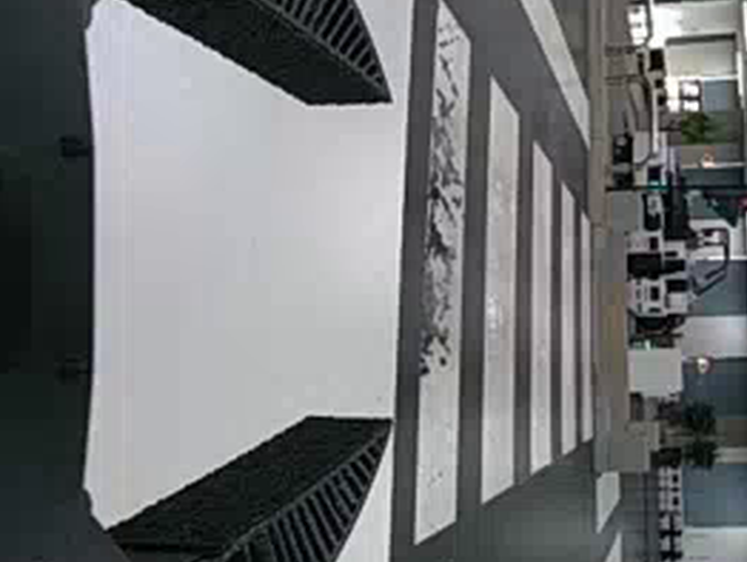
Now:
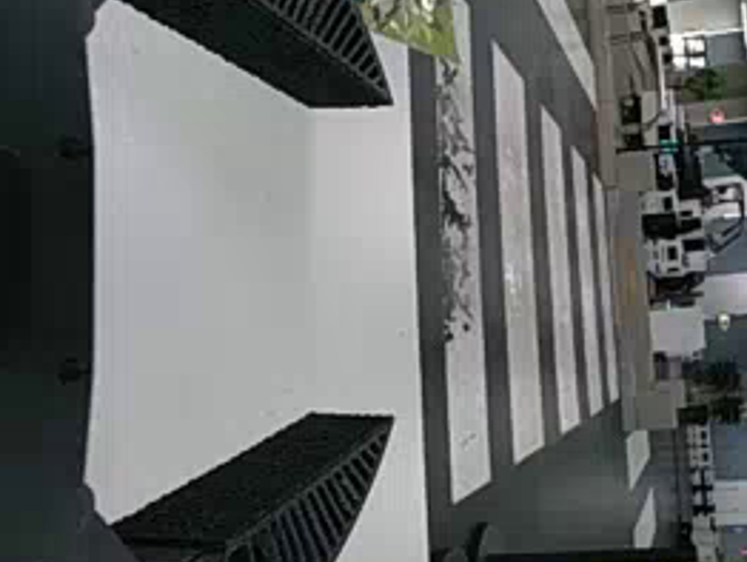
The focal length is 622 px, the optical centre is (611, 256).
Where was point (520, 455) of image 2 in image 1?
[488, 494]
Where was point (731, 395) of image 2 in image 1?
[705, 439]
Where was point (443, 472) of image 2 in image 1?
[408, 510]
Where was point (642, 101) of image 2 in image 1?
[635, 141]
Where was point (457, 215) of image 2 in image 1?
[442, 247]
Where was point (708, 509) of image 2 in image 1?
[675, 555]
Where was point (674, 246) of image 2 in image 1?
[657, 286]
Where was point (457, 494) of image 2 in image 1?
[420, 534]
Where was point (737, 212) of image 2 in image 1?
[721, 255]
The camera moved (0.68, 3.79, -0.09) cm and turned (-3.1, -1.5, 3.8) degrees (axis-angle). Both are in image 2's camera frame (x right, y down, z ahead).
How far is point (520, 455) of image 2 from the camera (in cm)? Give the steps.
In image 1: (488, 494)
Lens distortion: small
Without the rotation = (488, 494) rotated by (3.1, 1.5, -3.8) degrees = (522, 462)
Shift in y = 462 - 455 = 7 px, too small to triangulate
Depth ≈ 315.8 cm
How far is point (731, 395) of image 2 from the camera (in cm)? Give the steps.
In image 1: (705, 439)
Lens distortion: small
Without the rotation = (705, 439) rotated by (3.1, 1.5, -3.8) degrees = (731, 397)
Shift in y = 397 - 395 = 2 px, too small to triangulate
Depth ≈ 1325.2 cm
